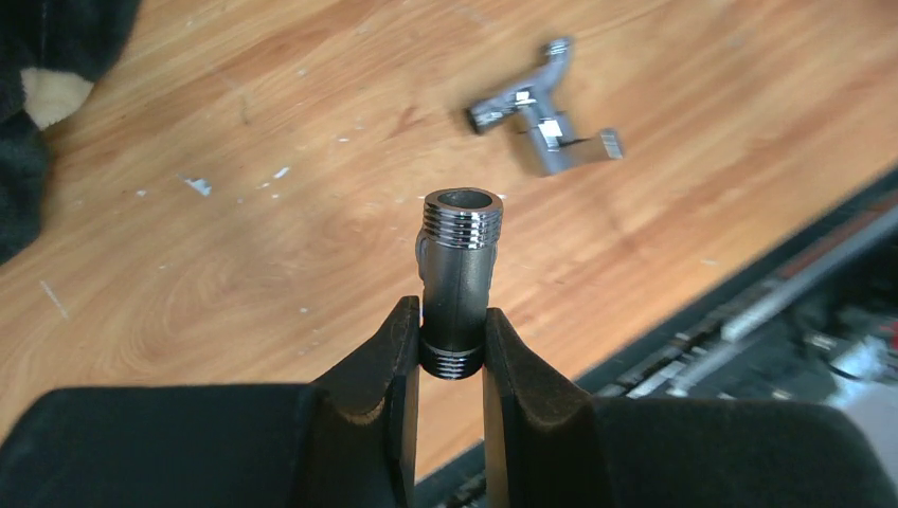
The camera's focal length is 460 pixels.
Toward the stubby fitting near (456, 251): does the T-shaped fitting near (566, 150) go closer to the camera or farther from the camera?
Answer: closer
Does the stubby fitting near (456, 251) span less than 0.03 metres in width?
Answer: yep
The T-shaped fitting near (566, 150) is the goal: which vertical direction on screen gets the stubby fitting near (456, 251) there?
Answer: up
